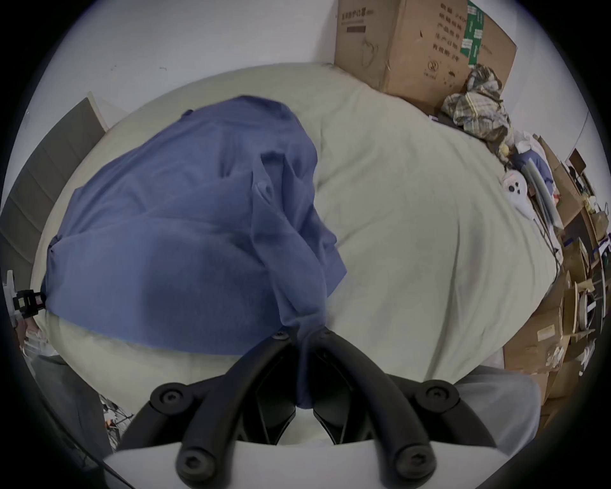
depth reading for point (441, 275)	12.9 cm
point (399, 121) z distance from camera	25.7 cm
distance camera to point (205, 217)	14.9 cm
sensor-to-point (307, 169) distance	17.8 cm
farther-by point (250, 143) vs point (373, 331)	7.2 cm
estimated depth of point (275, 177)	16.3 cm
